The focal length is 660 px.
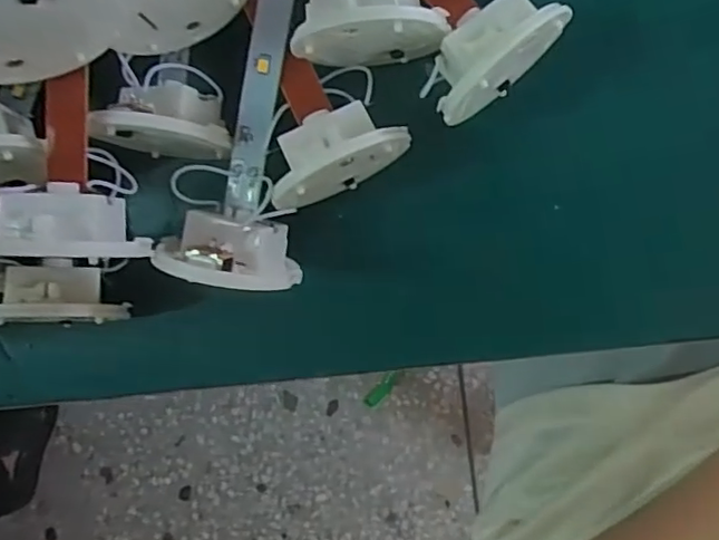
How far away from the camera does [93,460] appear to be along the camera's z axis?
1.041m

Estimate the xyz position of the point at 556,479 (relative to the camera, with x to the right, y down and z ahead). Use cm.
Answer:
(8.9, 9.4, 29.9)

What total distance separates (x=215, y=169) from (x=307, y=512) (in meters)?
0.911

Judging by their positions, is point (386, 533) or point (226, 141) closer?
point (226, 141)

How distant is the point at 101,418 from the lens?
104.4 centimetres

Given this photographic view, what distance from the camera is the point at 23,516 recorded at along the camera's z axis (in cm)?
104.5

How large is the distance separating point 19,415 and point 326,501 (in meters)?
0.455

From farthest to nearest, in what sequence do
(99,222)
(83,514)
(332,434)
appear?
(83,514) > (332,434) > (99,222)

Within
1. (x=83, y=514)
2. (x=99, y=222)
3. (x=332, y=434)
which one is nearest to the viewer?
(x=99, y=222)

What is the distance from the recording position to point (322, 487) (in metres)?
0.991

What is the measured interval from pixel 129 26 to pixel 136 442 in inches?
38.28

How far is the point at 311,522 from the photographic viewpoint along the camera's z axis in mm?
1002

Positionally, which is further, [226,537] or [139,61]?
[226,537]

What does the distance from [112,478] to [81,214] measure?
1006 millimetres

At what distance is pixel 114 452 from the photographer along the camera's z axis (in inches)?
41.56

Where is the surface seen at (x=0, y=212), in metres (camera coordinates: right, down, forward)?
(-0.081, -0.013, 0.154)

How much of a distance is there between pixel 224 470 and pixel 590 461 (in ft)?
2.680

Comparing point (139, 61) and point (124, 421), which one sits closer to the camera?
point (139, 61)

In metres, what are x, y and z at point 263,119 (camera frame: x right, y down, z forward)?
(-0.025, -0.039, 0.174)

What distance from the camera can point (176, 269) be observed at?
0.166 metres

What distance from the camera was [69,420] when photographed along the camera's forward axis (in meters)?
1.041

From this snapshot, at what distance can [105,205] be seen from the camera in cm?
15.7

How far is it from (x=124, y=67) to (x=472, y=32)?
88 mm
